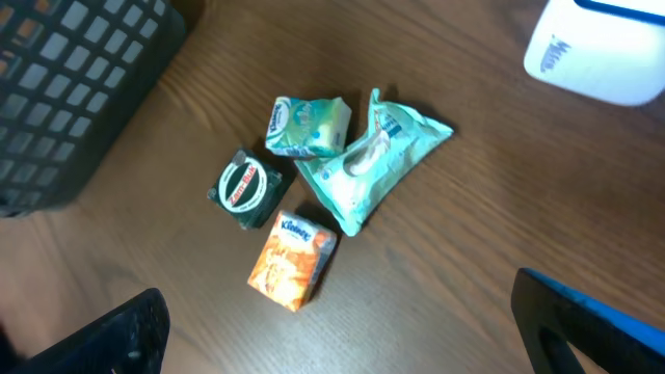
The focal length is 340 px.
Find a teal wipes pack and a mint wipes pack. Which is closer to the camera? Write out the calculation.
Teal wipes pack: pixel (351, 180), depth ≈ 27.8 cm
Mint wipes pack: pixel (308, 126), depth ≈ 30.7 cm
Depths: 27.8 < 30.7
Answer: teal wipes pack
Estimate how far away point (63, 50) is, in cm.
33.2
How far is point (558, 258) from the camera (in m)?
0.25
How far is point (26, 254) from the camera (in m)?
0.46
